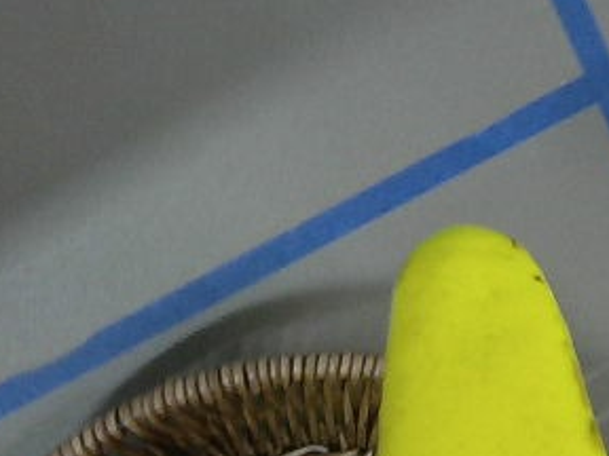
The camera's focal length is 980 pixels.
Estimate the camera's range to the spot at pixel (9, 108). Answer in centimetres. A rough figure will do. Spell it out. Thirty centimetres
depth of the spot at pixel (552, 188)
Answer in centimetres. A rough figure will do. Spell it out. Thirty centimetres
Give me the range from the camera to the spot at pixel (599, 24). Answer in centimetres. A rough figure will do. Spell it out. Twenty-eight centimetres
From the camera, how far is the spot at pixel (81, 351), in centimetres? A rough figure will do. Spell it out. Thirty-one centimetres
Find the depth of the spot at pixel (396, 241). Answer in centimetres. A rough figure will do. Spell it out. Thirty centimetres
58 centimetres — is the spot at pixel (53, 442) closer than that to the camera? Yes
